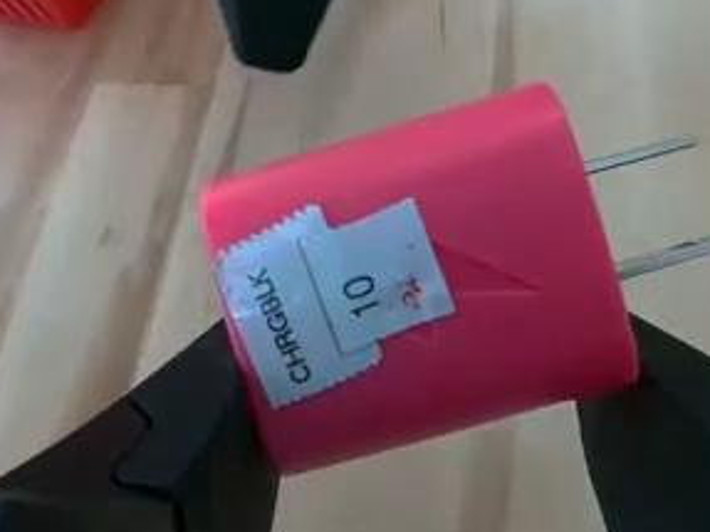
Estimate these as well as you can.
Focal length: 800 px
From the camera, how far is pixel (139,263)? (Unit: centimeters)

23.1 centimeters

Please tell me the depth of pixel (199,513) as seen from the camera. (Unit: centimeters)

6.7 centimeters

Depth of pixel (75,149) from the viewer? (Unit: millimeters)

255 millimeters

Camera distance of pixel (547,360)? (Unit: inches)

3.1 inches

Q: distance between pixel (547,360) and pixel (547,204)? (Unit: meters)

0.015 meters

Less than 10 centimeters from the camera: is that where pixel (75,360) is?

no

